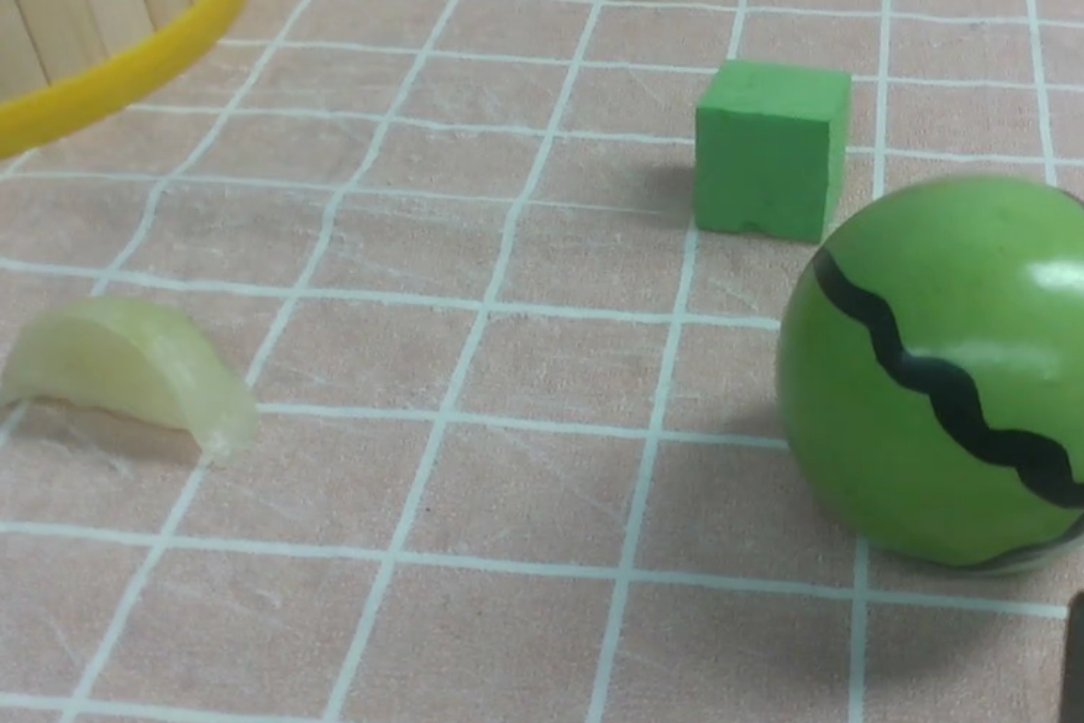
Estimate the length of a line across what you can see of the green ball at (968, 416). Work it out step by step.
Physical size ≈ 7.4 cm
Edge pixels: (932, 561), (1027, 181)
Size in pixels = √((1027 − 932)² + (561 − 181)²) = 392 px
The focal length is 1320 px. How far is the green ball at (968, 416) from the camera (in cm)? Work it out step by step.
Distance = focal length × physical size / size in pixels = 1320 × 7.4 / 392 = 24.9 cm
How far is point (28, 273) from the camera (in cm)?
34.6
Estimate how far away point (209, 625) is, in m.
0.27
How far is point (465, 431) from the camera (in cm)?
30.5
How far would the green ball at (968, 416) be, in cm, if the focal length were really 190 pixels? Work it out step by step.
Distance = focal length × physical size / size in pixels = 190 × 7.4 / 392 = 3.6 cm
